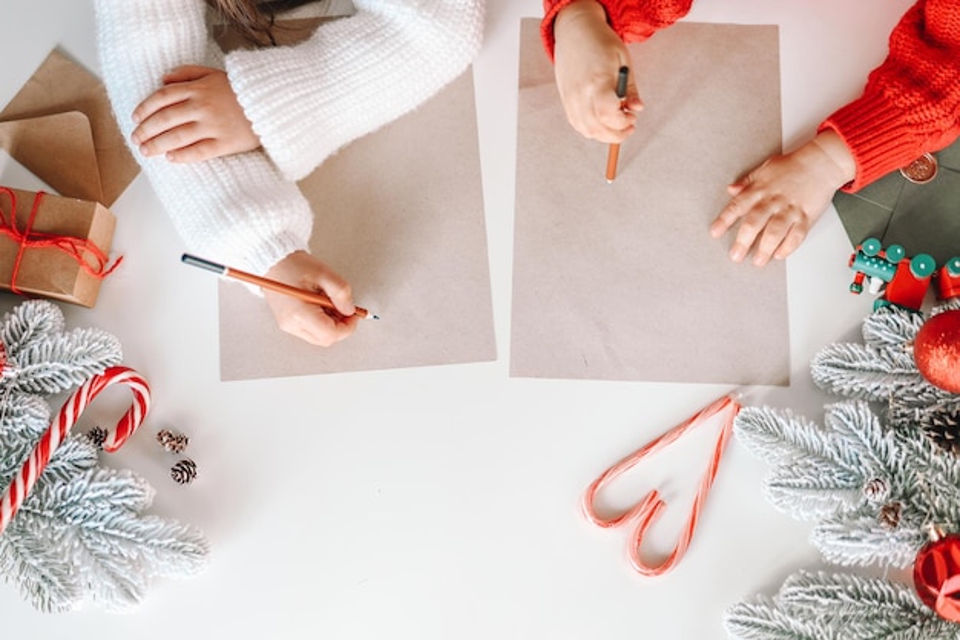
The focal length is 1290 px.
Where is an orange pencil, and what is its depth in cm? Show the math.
Position in the image: (272, 284)
Edge pixels: (181, 257), (379, 318)
Span in the image = sqrt((379 - 181)^2 + (318 - 257)^2) = 207 px
Actual span: about 16.5 cm
Depth = focal length * actual span / span in the image = 1290 * 16.5 / 207 = 102.8 cm
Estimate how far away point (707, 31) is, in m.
1.125
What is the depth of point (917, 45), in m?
1.056
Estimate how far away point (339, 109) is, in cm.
108.3
